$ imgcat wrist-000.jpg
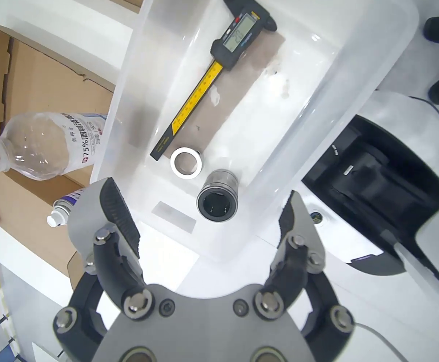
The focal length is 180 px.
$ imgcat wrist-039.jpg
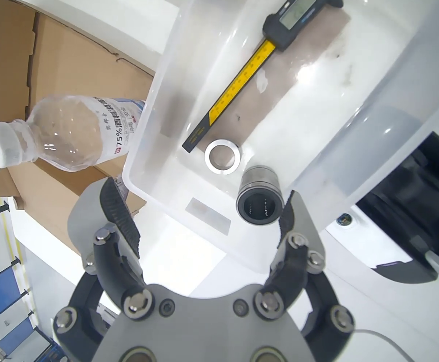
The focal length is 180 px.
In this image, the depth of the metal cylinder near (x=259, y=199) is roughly 20 cm.
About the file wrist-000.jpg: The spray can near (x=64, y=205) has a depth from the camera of 22 cm.
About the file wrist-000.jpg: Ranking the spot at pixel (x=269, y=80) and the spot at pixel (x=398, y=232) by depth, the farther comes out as the spot at pixel (x=398, y=232).
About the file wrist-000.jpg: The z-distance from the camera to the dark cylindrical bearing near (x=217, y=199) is 22 cm.
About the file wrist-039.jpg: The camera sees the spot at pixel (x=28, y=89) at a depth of 28 cm.
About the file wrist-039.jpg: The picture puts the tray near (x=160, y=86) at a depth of 15 cm.
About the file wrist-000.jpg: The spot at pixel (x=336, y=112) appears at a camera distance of 16 cm.
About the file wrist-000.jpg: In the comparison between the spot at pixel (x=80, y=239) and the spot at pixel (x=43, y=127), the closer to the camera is the spot at pixel (x=80, y=239).
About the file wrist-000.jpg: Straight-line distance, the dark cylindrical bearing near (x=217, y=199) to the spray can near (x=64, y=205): 21 cm.
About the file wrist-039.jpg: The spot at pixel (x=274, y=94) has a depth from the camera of 21 cm.
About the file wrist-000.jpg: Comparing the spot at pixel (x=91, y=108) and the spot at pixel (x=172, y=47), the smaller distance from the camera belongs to the spot at pixel (x=172, y=47).
